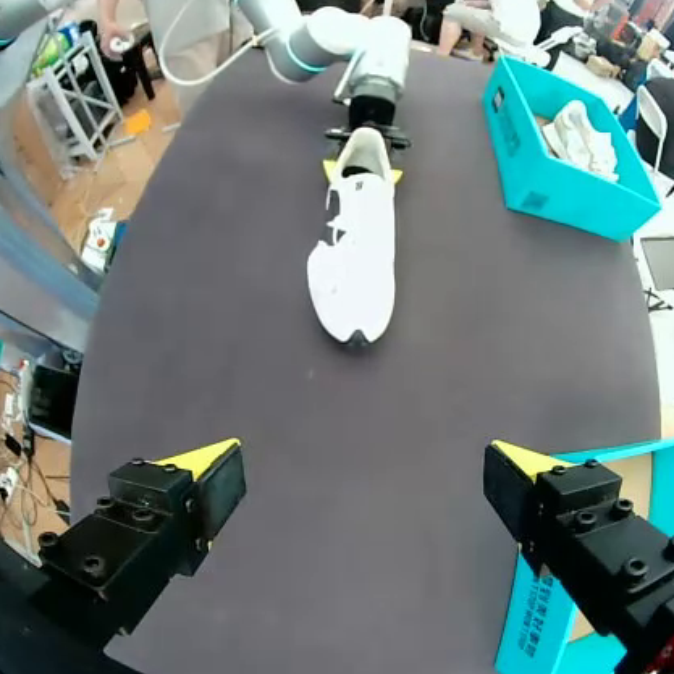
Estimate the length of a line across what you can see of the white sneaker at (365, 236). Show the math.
Physical size ≈ 8.8 cm
Edge pixels: (322, 236), (393, 236)
Size in the image = 393 - 322 = 71 px
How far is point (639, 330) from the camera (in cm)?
49.7
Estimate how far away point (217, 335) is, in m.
0.414
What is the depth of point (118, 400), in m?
0.366
